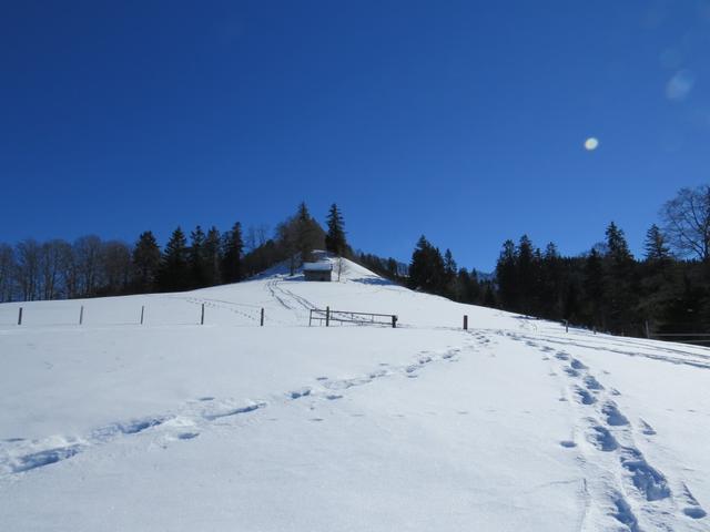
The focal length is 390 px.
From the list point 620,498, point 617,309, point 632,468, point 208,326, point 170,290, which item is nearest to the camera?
point 620,498

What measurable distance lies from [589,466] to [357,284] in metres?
59.5

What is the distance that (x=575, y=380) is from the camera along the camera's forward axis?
7758 millimetres

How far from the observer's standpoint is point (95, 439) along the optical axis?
4211 millimetres

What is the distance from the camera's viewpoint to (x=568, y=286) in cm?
6925

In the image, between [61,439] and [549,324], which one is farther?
[549,324]

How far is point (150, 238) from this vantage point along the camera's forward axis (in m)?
75.6

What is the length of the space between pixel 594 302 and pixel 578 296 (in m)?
10.4

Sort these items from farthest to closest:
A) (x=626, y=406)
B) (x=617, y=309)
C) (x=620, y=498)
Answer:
(x=617, y=309) → (x=626, y=406) → (x=620, y=498)

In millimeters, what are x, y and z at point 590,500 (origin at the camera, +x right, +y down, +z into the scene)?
(1843, 1834, 3062)

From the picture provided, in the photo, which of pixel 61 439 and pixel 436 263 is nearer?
pixel 61 439

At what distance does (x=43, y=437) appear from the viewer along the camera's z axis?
13.9 feet

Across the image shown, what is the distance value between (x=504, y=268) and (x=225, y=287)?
54.4m

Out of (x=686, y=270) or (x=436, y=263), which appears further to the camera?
(x=436, y=263)

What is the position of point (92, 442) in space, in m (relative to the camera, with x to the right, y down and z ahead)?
(-2.76, 1.86, 4.13)

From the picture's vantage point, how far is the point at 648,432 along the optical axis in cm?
461

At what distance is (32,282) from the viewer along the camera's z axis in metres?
63.9

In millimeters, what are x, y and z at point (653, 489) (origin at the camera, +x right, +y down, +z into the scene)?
(2493, 1864, 3268)

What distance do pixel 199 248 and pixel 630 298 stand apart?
7121 cm

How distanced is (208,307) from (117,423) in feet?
101

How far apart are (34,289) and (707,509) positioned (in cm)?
8247

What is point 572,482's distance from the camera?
3365 millimetres

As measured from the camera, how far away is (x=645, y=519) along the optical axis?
2.82 meters
